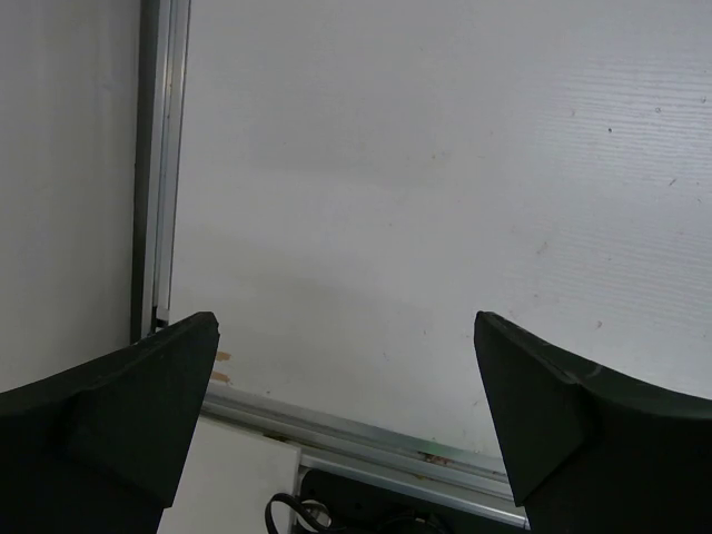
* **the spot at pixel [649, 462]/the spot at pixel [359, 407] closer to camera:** The spot at pixel [649, 462]
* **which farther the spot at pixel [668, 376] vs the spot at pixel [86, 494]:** The spot at pixel [668, 376]
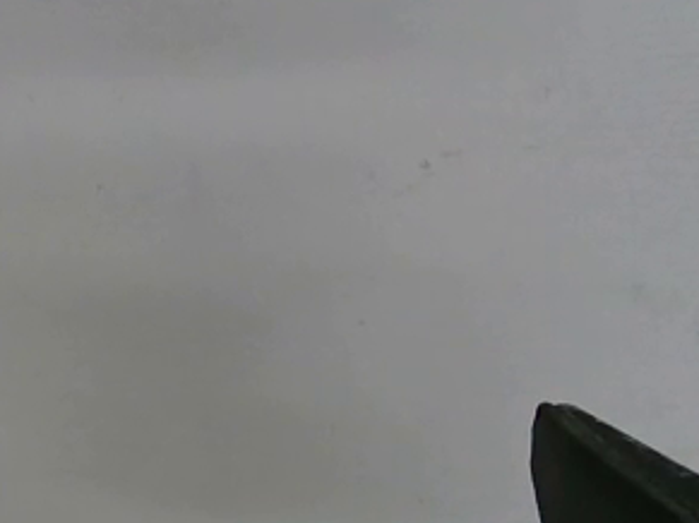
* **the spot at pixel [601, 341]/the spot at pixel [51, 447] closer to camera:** The spot at pixel [601, 341]
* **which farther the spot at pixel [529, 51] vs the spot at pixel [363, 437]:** The spot at pixel [363, 437]
